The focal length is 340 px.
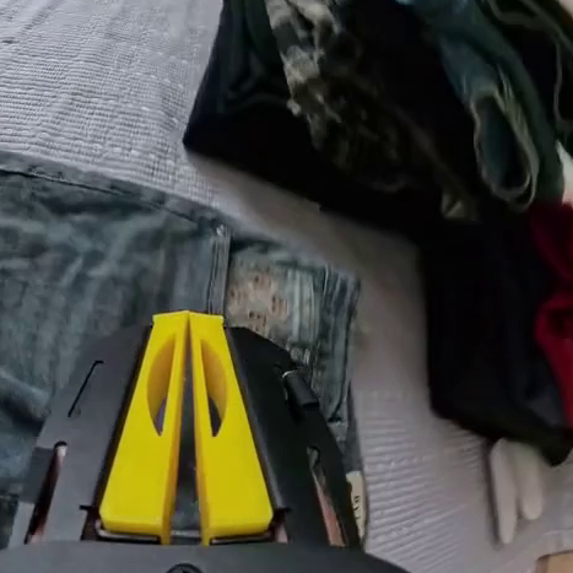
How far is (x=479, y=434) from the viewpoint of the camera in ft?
1.280

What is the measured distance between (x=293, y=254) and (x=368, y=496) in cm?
22.0

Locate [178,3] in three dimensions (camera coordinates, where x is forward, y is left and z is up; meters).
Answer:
(0.459, 0.147, 0.490)

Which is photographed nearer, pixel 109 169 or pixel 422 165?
pixel 109 169

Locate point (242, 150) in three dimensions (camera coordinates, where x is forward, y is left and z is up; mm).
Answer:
(314, 37, 130)

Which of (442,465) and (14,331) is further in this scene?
(442,465)

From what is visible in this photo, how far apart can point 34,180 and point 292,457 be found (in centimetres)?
26.2

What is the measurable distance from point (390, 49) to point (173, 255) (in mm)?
215

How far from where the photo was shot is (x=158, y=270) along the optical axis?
0.218 m

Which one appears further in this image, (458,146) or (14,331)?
(458,146)

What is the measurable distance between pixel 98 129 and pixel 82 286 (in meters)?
0.176

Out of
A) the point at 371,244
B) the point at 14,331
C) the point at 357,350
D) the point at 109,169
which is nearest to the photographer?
the point at 14,331

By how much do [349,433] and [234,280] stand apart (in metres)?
0.157

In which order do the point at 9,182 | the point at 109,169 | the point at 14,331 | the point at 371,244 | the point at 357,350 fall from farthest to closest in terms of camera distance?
the point at 371,244 > the point at 357,350 > the point at 109,169 > the point at 9,182 > the point at 14,331

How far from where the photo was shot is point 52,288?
0.602ft

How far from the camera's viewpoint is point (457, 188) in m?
0.360

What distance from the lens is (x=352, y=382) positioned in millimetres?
309

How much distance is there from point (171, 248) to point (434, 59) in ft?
0.735

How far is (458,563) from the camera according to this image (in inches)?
11.95

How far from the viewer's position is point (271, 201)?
0.345 m

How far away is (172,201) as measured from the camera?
0.252 metres

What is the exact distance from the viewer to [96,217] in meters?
0.216

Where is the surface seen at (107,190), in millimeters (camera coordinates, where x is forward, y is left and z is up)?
(230, 131, 75)
